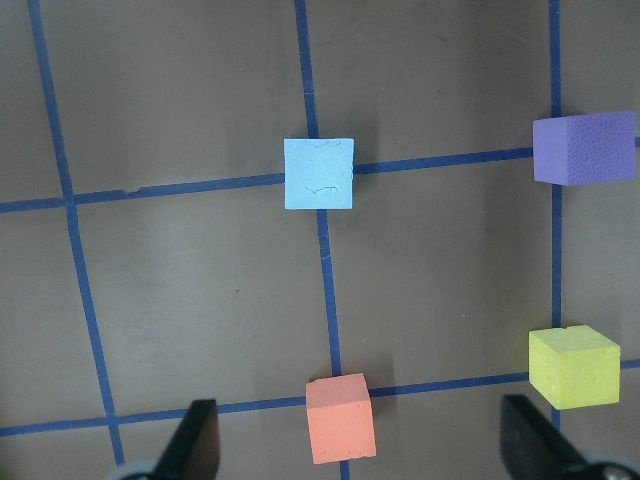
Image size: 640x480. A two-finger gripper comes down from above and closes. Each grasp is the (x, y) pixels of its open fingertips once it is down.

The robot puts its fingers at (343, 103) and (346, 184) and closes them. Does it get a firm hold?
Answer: No

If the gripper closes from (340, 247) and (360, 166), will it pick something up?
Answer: No

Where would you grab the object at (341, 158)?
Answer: [[274, 172], [360, 172]]

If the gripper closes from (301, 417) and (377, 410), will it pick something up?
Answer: Yes

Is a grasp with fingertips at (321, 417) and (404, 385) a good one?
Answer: No

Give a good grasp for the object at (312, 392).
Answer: [[299, 420], [380, 409]]

